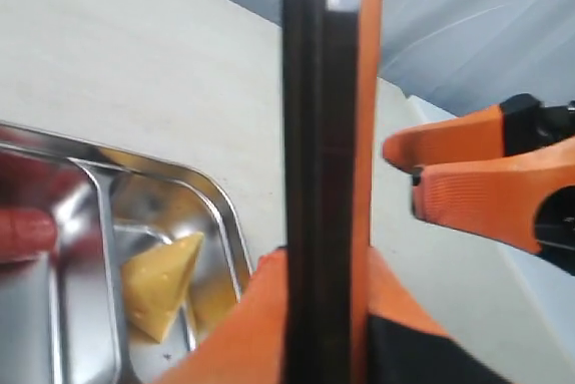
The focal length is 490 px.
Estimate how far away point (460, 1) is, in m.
0.900
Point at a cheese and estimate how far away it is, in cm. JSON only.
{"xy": [156, 277], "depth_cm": 29.7}
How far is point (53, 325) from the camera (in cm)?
28.2
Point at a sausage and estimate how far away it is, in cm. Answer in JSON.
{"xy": [27, 230], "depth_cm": 27.7}
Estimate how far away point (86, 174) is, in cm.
30.0
